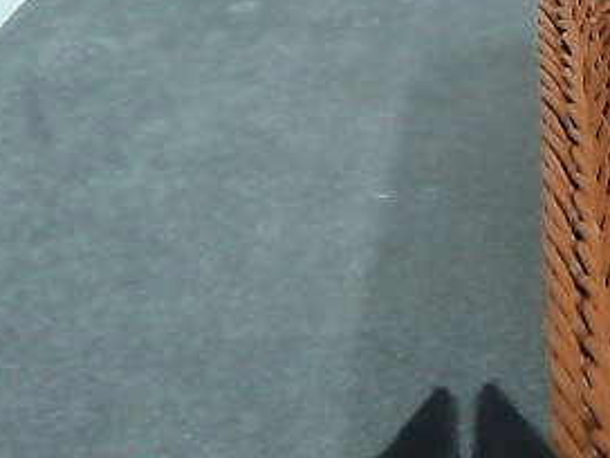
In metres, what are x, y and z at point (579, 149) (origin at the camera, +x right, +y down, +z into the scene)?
(0.073, -0.021, 0.265)

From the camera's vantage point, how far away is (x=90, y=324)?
0.34m

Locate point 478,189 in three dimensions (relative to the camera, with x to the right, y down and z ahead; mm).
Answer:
(63, -14, 366)

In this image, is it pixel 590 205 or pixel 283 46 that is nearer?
pixel 590 205

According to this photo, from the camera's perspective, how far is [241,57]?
487mm

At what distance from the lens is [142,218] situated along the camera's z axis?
1.280 ft

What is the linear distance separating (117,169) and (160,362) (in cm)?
12.1

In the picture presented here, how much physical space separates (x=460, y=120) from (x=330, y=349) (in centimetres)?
13.5

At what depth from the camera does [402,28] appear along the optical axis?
0.49 metres

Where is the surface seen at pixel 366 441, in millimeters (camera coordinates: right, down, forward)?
(17, 57, 280)

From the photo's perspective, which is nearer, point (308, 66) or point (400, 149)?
point (400, 149)

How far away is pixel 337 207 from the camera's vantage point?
0.37m

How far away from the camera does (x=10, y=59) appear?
20.82 inches

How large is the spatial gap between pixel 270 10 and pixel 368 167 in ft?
0.57

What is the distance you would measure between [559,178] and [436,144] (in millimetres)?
140

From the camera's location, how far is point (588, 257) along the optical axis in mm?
228

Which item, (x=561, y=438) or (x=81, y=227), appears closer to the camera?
(x=561, y=438)

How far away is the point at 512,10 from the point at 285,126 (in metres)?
0.14

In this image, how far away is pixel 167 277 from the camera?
0.36 meters

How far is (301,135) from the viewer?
1.372 feet

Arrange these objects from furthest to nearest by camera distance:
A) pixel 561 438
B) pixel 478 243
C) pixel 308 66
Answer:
pixel 308 66
pixel 478 243
pixel 561 438

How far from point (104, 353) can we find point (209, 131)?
132mm

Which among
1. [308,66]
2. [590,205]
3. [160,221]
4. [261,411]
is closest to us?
[590,205]
